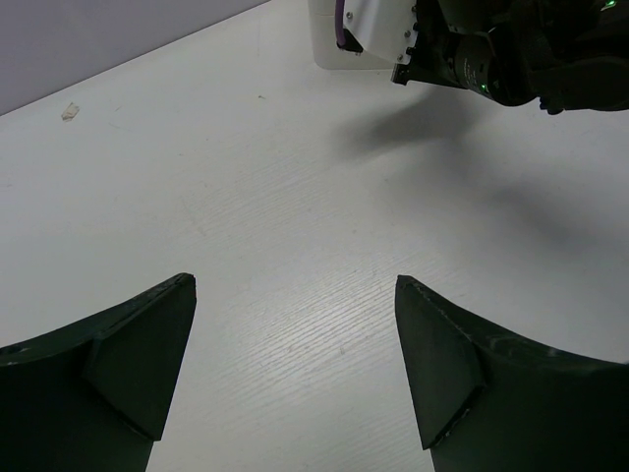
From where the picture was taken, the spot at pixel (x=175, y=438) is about 13.4 inches away.
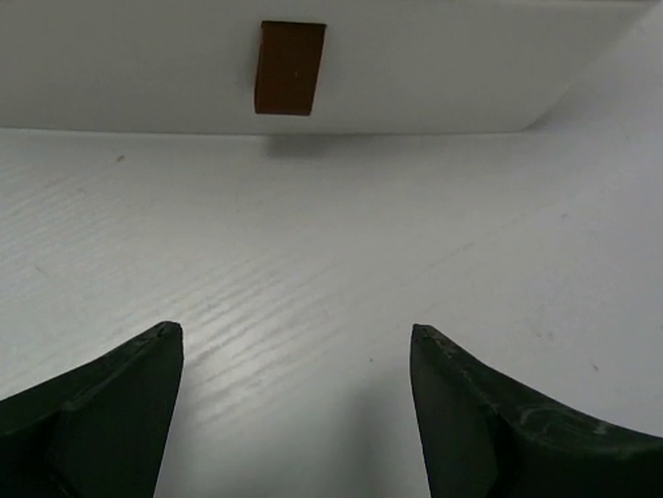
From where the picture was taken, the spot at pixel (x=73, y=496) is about 3.2 inches away.
